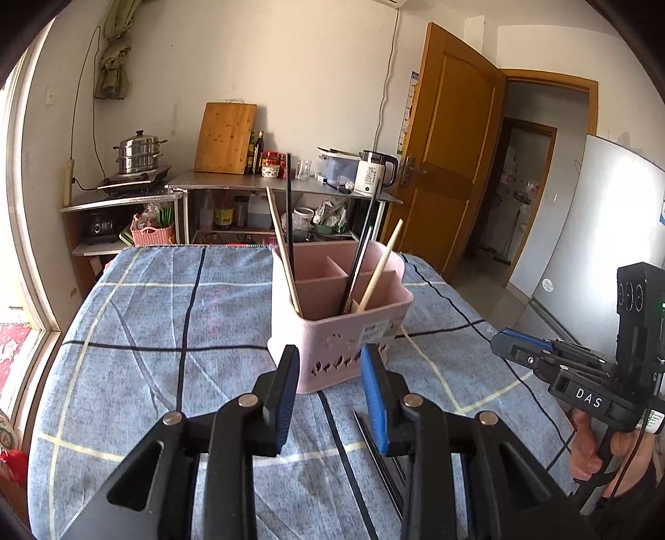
<question>What's the distance to point x=232, y=274 from the camera position in cm? Roughly is fine.</question>
<answer>approximately 44 centimeters</answer>
<question>From the camera, how far is point x=186, y=402 in cm? Roughly is fine.</question>
<answer>approximately 22 centimeters</answer>
<question>Is the gap between the camera and point x=415, y=118 smaller than 200 centimeters?</question>
<answer>yes</answer>
